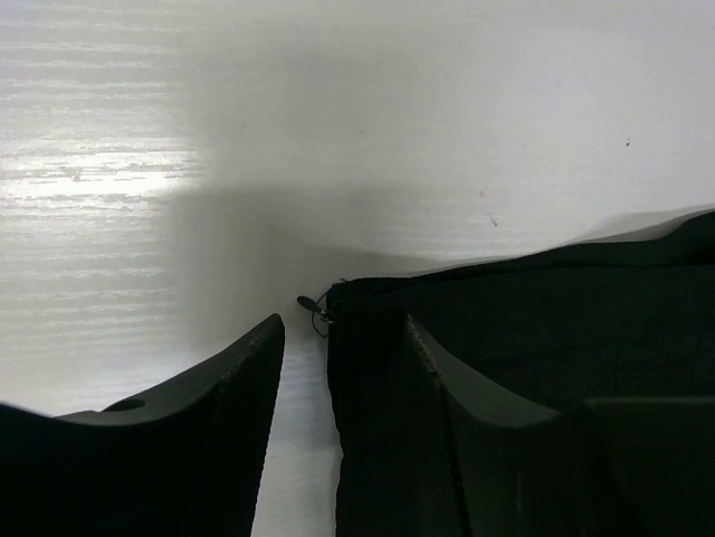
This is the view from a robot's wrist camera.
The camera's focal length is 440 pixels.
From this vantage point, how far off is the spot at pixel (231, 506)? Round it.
0.09 meters
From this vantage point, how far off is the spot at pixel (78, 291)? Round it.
0.14 meters
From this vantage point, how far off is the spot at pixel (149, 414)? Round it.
0.07 meters
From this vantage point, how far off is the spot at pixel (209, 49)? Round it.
0.13 meters
